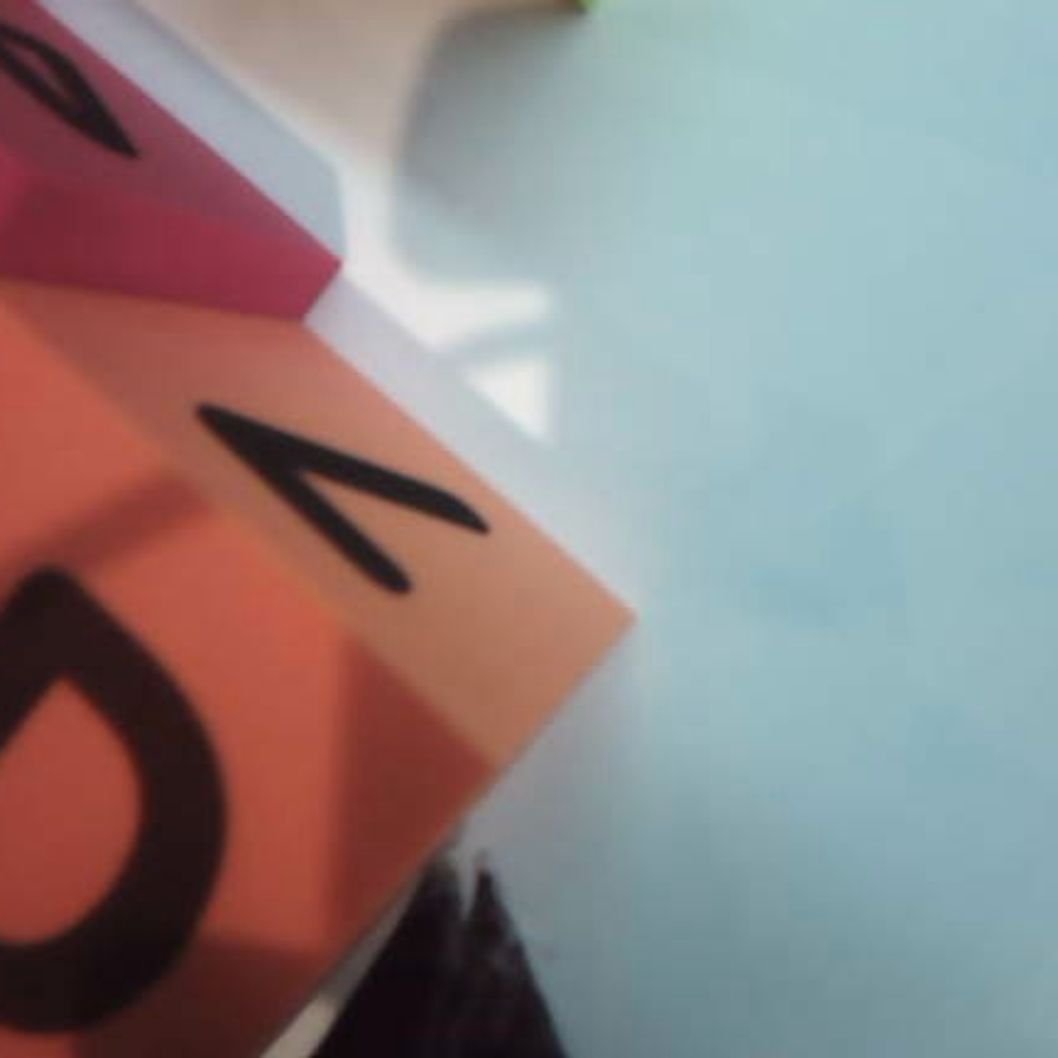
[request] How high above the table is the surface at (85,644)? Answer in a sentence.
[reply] Its height is 5.0 cm.
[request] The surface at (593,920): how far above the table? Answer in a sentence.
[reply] Its height is 0.0 cm.
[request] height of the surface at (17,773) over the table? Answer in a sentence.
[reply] It's 5.1 cm up.
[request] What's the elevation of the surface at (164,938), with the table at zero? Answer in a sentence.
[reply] It's 5.0 cm up.
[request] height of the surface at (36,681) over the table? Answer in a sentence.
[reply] Its height is 5.0 cm.
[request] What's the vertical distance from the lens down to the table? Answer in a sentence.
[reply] It's 11.7 cm up.
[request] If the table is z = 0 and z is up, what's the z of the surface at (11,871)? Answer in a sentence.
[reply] Its height is 5.1 cm.
